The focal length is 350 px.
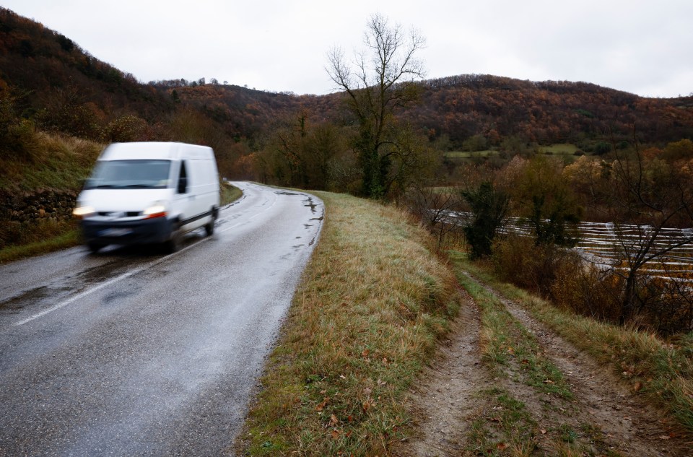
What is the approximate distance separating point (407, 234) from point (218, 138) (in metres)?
29.1

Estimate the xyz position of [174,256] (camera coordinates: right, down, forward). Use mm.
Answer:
(-4133, 676, 8484)

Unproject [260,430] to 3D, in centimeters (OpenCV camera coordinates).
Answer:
(-74, 172, 301)

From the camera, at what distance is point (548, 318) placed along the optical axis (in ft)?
28.8

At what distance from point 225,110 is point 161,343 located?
81.1 meters

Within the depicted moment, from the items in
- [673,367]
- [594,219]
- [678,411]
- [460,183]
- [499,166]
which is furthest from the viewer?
[499,166]

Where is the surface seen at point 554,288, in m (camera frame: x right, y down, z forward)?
(7.94, 2.28, 13.48)

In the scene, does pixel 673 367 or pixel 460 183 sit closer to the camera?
pixel 673 367

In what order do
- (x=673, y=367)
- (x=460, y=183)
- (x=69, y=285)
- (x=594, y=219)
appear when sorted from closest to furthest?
(x=673, y=367) → (x=69, y=285) → (x=460, y=183) → (x=594, y=219)

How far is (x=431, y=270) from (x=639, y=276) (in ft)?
16.2

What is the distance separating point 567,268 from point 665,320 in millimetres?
7089

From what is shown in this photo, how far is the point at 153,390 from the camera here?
11.4 ft

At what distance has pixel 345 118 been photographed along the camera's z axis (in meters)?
31.7

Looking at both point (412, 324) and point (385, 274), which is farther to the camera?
point (385, 274)

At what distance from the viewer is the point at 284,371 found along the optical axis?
388 centimetres

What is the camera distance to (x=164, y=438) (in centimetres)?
289

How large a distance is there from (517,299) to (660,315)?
467cm

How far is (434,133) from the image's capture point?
55.4 meters

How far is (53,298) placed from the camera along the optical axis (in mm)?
5578

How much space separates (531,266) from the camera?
1609 cm

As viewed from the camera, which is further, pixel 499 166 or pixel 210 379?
pixel 499 166

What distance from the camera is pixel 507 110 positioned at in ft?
226

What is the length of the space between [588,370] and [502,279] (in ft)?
42.5
